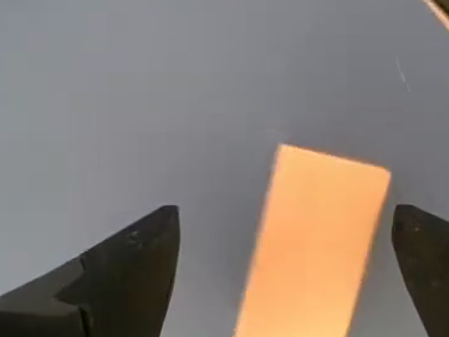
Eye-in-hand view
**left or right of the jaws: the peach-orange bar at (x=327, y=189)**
Right

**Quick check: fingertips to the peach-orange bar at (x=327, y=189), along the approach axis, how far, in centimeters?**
1.0 centimeters

